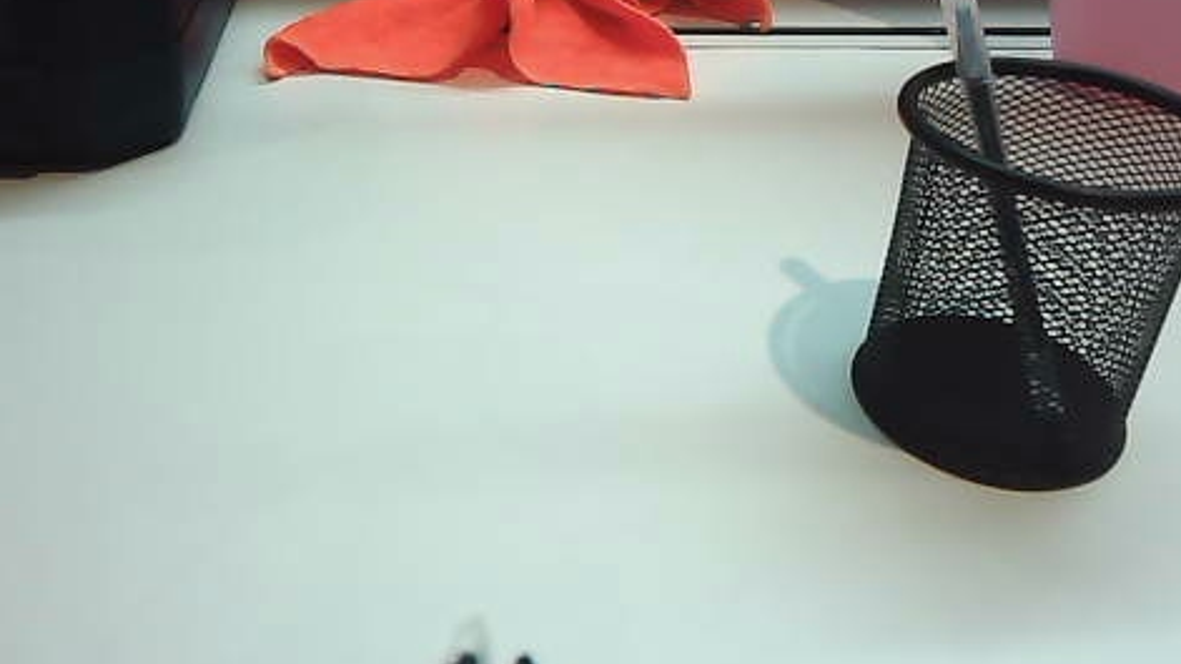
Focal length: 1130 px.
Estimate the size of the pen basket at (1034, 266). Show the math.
Real span: about 12.7 cm
Opposite edges: (1011, 488), (1083, 68)
Span in pixels = sqrt((1083 - 1011)^2 + (488 - 68)^2) = 426 px
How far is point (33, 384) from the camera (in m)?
0.343
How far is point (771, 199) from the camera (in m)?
0.468
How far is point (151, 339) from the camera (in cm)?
36.5
